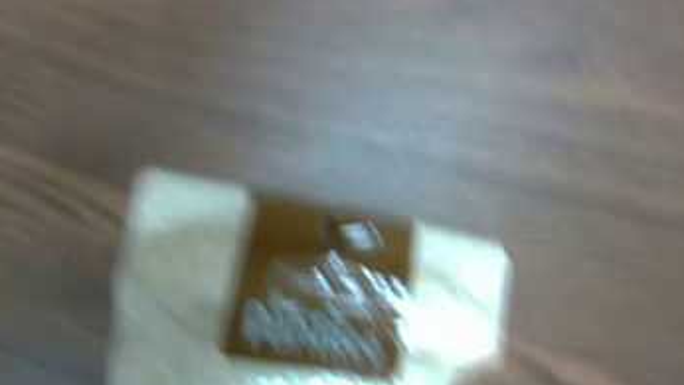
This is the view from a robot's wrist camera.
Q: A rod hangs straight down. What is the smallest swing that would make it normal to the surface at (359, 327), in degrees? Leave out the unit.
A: 29
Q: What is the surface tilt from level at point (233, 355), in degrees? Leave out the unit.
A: 37
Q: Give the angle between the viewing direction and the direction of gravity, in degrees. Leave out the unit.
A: 11
